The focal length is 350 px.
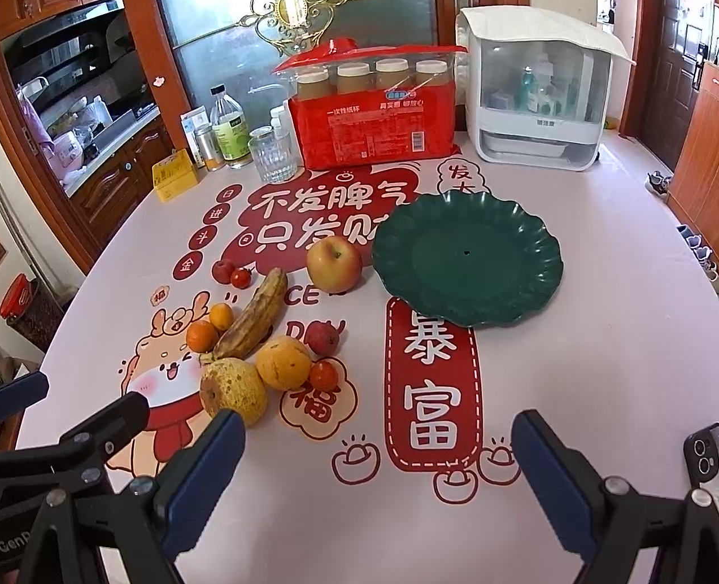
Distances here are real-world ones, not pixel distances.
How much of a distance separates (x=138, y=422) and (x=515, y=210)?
48.7 cm

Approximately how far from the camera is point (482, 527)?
0.749ft

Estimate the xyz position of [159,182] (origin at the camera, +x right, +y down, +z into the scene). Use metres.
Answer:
(-0.457, -0.256, 0.666)

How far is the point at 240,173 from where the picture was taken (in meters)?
0.695

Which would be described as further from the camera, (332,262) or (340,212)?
(340,212)

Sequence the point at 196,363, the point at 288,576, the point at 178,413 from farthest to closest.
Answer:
the point at 196,363 → the point at 178,413 → the point at 288,576

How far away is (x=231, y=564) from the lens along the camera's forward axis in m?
0.229

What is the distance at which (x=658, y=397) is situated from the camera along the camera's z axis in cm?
26.1

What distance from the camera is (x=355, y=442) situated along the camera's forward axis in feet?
0.982

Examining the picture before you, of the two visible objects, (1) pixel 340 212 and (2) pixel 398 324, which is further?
(1) pixel 340 212

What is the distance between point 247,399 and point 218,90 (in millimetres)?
636

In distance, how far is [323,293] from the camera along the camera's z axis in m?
0.426

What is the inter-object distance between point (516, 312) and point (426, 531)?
0.767ft

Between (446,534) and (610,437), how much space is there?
18.8cm

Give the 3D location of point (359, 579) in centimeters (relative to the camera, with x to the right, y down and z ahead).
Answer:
(-0.4, 23.9, 21.4)

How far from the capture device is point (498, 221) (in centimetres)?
44.9

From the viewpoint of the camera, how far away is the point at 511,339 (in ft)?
1.132

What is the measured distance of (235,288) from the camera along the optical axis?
45.7 centimetres

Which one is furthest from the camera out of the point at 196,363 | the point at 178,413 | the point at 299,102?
the point at 299,102

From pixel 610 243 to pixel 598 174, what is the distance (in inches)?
8.85

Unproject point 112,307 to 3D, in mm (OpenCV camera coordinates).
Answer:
(-427, 19, 485)

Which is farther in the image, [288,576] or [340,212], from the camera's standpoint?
[340,212]

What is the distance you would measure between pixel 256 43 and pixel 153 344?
655 millimetres
